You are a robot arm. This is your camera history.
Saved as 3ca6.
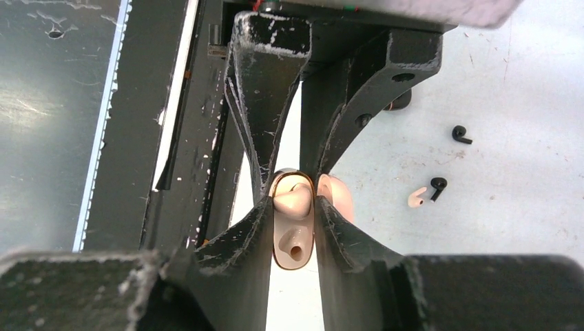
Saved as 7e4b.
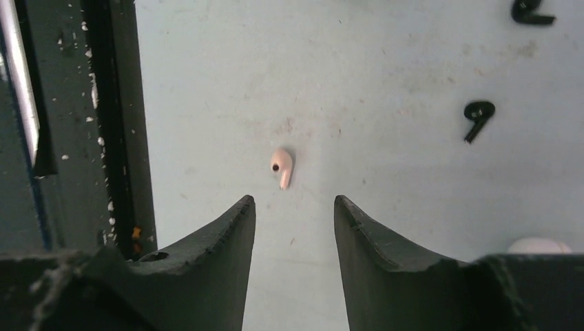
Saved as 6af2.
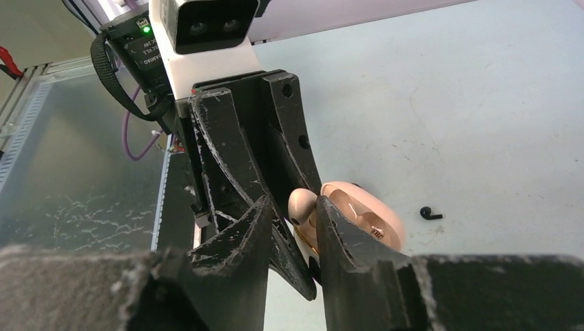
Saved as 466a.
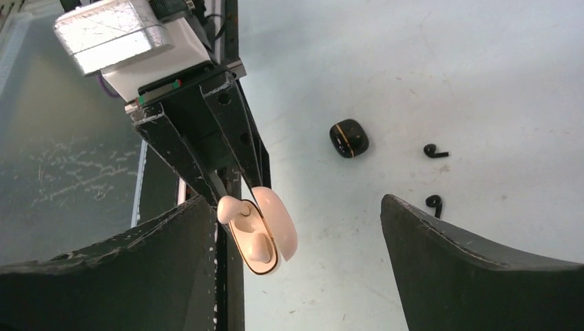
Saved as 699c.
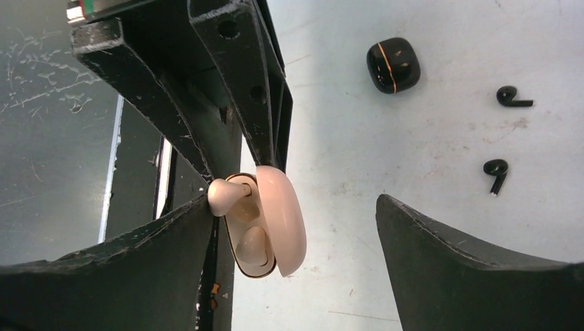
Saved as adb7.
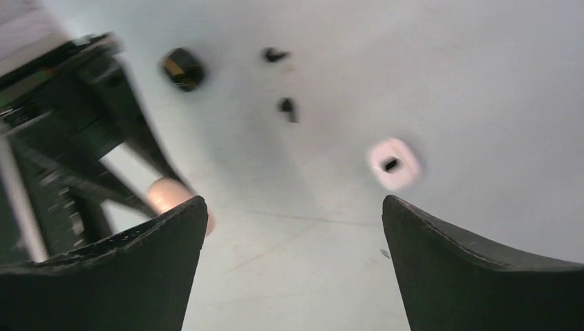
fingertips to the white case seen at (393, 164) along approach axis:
11.6cm
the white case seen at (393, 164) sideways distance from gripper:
right by 10.4cm
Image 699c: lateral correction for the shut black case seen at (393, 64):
right
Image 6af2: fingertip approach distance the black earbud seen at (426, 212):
13.4cm
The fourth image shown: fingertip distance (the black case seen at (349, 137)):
25.5cm
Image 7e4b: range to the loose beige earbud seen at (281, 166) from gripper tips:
7.9cm
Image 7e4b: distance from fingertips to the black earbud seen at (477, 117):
14.8cm
